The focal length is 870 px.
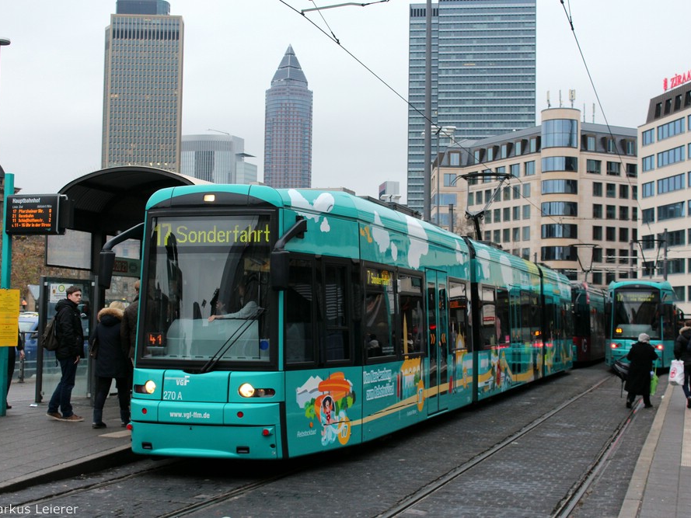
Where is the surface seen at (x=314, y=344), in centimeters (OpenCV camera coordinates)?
(-33, 91, 922)

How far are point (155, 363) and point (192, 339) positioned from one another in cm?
47

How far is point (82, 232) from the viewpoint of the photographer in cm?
1405

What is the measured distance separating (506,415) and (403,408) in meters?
4.57

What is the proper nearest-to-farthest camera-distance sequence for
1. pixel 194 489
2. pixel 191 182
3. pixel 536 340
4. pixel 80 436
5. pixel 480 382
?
pixel 194 489
pixel 80 436
pixel 191 182
pixel 480 382
pixel 536 340

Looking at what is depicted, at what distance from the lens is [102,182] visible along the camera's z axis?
13262 mm

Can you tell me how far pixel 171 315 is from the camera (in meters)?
8.96

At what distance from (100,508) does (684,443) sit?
25.6 ft

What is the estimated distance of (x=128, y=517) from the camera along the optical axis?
7.02m

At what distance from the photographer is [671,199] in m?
77.4

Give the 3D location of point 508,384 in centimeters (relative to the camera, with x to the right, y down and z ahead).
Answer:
(345, 266, 1830)

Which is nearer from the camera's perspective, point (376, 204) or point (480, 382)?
point (376, 204)

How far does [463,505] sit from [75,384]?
822 cm

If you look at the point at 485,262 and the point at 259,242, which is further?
the point at 485,262

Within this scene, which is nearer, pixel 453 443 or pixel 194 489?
pixel 194 489

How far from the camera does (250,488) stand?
8.39 meters

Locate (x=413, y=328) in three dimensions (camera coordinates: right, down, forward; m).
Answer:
(0.95, 0.97, 12.01)

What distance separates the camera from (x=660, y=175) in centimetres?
7917

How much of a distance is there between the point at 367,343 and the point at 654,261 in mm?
73469

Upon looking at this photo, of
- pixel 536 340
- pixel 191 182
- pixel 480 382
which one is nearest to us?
pixel 191 182

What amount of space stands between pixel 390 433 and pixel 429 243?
3.26 meters

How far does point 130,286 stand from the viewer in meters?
15.0

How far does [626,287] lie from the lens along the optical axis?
27.6 metres
